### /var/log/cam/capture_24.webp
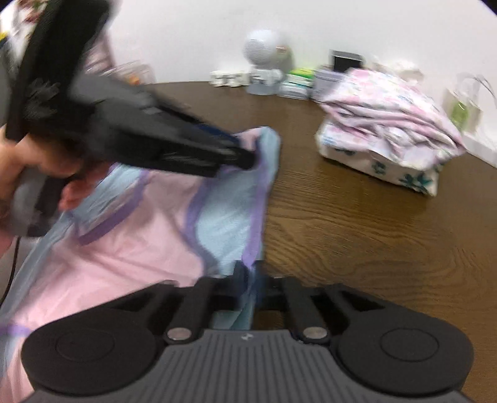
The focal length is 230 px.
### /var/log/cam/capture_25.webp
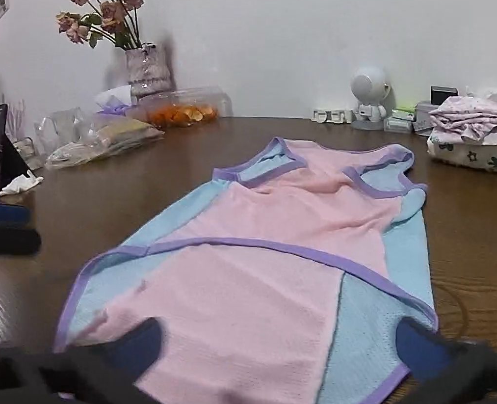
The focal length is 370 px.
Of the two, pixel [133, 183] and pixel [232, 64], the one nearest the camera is pixel [133, 183].
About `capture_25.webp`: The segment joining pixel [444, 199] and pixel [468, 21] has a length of four hundred fifty-eight millimetres.
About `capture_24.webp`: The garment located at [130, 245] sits two hundred three millimetres from the camera.
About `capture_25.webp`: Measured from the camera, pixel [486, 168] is four hundred forty-five millimetres away.
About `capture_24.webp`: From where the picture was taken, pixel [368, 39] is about two hundred eighty-eight millimetres away.
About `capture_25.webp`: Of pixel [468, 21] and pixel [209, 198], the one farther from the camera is pixel [468, 21].
